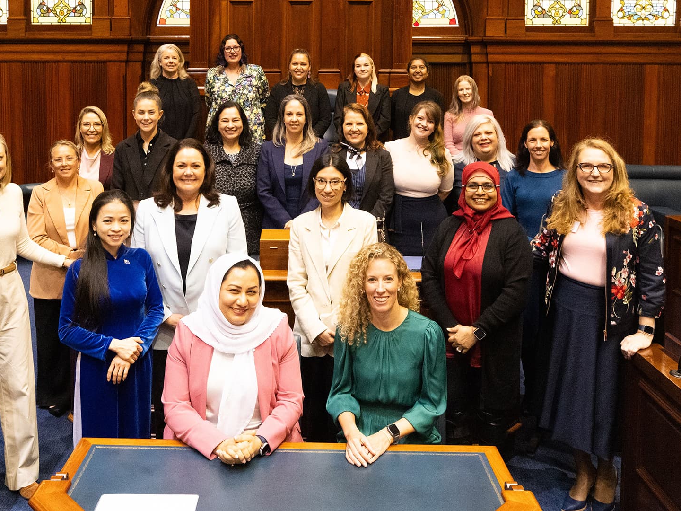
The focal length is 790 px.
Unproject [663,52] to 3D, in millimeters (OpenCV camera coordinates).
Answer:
(2939, -1851, 7300)

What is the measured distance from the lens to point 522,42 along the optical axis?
24.0ft

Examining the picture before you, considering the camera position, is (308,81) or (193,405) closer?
(193,405)

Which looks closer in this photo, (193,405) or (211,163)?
(193,405)

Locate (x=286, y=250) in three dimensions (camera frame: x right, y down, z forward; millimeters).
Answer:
(-232, -21, 3369)

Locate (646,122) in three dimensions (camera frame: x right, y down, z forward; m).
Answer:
(2.84, -1.23, 7.42)

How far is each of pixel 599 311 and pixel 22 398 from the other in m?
2.28

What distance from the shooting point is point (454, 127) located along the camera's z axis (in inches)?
199

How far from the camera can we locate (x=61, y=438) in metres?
3.67

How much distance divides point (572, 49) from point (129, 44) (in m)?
4.12

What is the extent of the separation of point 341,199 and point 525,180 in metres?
1.05

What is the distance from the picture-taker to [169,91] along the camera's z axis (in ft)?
16.6

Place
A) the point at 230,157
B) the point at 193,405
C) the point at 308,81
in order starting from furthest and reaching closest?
the point at 308,81, the point at 230,157, the point at 193,405

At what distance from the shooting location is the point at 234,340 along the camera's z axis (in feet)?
7.94

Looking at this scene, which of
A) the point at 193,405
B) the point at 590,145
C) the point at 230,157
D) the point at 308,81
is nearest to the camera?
the point at 193,405

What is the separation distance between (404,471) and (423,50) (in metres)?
6.08

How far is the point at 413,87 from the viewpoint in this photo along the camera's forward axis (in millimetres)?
5367

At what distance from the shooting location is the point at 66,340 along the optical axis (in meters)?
2.75

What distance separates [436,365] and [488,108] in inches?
209

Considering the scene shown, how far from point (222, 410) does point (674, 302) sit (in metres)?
3.37

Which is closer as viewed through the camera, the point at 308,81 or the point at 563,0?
the point at 308,81

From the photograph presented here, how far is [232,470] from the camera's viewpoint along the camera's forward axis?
207cm

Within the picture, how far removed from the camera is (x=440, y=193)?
414cm
